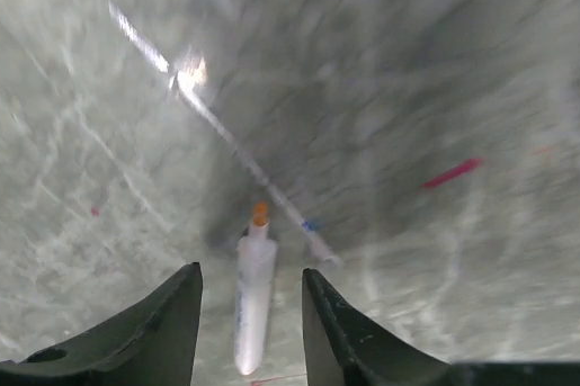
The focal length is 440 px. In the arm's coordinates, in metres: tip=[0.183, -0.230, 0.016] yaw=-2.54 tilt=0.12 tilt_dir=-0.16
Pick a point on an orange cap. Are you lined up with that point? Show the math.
Orange cap: at (260, 218)
Where the gripper would land: (254, 266)
Error right in the image: about 0.003 m
Error up in the image: about 0.020 m
Image right, in the arm's axes = (cos(yaw), sin(yaw)) = (cos(-2.54), sin(-2.54)) = (-0.824, -0.566)
Image up, in the arm's axes = (-sin(yaw), cos(yaw)) = (0.566, -0.824)
Move = error right * image right + error up * image up = 0.003 * (-0.824, -0.566) + 0.020 * (0.566, -0.824) = (0.009, -0.018) m
Target = tip + move = (0.183, -0.230) + (0.009, -0.018) = (0.192, -0.248) m
Distance to move = sqrt(0.009^2 + (-0.018)^2) = 0.02012 m
Lined up (within 0.02 m)? 0.02012 >= 0.02, so no
